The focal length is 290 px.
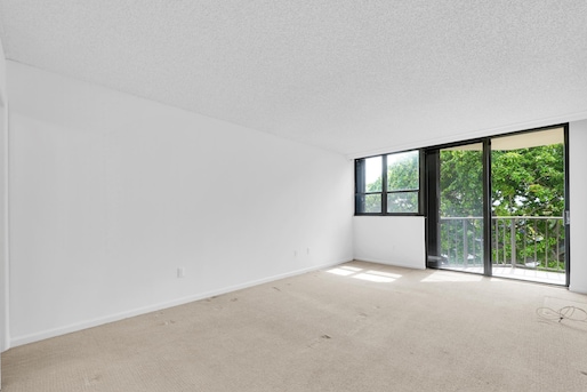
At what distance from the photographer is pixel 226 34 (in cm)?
211

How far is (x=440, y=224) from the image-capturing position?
5243 mm

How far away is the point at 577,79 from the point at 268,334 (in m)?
3.70

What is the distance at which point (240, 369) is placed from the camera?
1.97 metres

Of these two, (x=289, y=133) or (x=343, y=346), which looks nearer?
(x=343, y=346)

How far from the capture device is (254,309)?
3199mm

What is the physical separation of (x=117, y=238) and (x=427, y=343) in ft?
9.91

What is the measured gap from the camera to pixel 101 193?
282cm

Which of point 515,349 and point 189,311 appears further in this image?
point 189,311

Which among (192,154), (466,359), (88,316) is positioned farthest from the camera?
(192,154)

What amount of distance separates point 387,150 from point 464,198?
157 centimetres

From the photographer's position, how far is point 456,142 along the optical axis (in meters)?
4.99

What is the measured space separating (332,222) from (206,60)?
4005mm

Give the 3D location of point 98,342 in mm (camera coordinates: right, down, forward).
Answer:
(-1626, 1224, 2379)

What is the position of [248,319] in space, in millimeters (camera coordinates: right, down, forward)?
(-456, 1253, 2898)

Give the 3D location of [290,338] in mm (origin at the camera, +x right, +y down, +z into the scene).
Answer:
(-24, 1228, 2450)

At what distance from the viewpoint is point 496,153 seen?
5.39m

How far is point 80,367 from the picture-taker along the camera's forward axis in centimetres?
199

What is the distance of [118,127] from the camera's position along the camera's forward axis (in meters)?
2.99

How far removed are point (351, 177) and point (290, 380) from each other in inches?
194

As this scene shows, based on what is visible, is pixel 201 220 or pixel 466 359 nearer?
pixel 466 359

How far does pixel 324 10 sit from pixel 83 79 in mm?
2350

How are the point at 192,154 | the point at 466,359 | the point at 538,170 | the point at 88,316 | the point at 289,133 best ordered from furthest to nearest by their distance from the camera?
the point at 538,170 → the point at 289,133 → the point at 192,154 → the point at 88,316 → the point at 466,359
